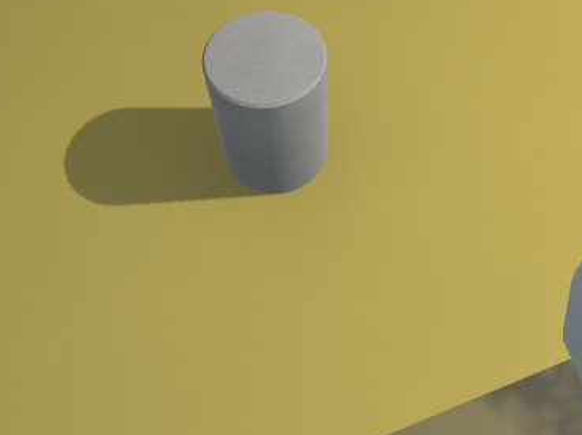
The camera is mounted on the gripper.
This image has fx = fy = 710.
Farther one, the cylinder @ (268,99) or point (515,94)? point (515,94)
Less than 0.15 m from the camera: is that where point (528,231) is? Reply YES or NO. NO
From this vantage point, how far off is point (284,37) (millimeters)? 184
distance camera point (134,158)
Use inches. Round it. 9
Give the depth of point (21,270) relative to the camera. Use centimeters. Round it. 21
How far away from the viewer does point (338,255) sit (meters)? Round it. 0.20
